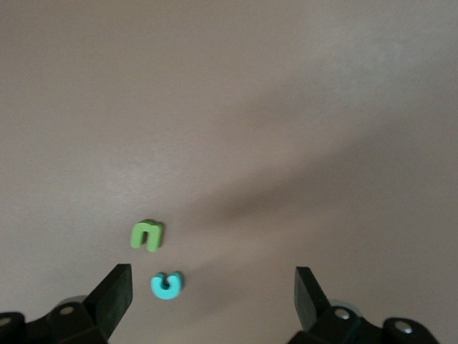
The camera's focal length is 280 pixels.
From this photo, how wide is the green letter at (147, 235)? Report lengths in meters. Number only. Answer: 0.026
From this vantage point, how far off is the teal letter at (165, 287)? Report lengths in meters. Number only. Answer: 0.245
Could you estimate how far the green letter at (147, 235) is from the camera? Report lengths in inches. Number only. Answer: 9.6
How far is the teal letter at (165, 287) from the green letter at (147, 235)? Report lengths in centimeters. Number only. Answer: 4.9
